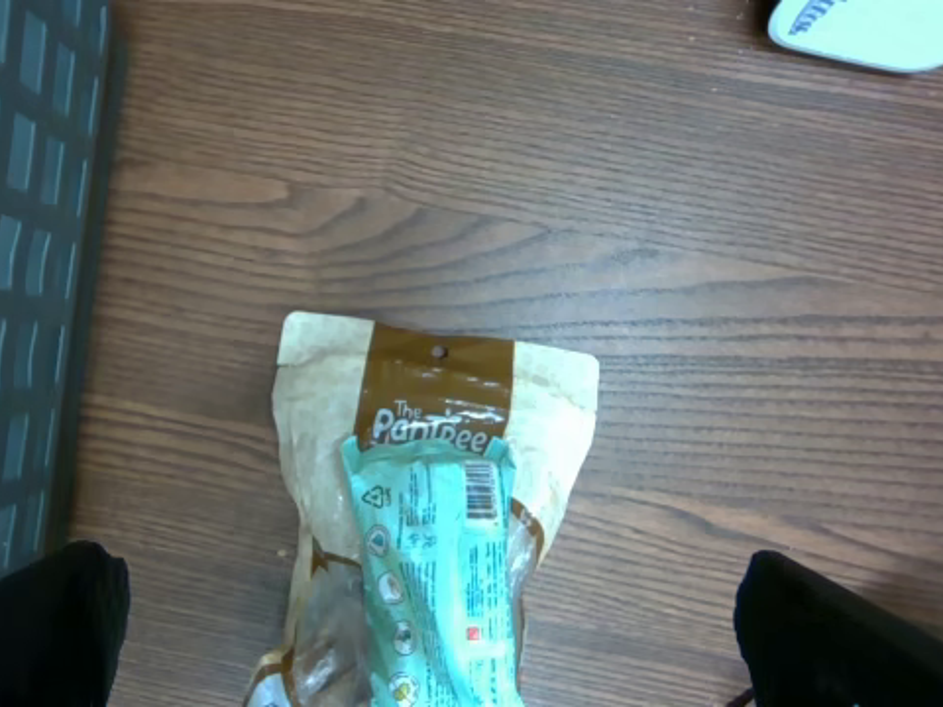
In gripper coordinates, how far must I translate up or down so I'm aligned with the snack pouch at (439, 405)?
down: 0.08 metres
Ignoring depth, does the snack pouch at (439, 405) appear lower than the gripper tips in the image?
no
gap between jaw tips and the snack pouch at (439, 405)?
~0.20 metres
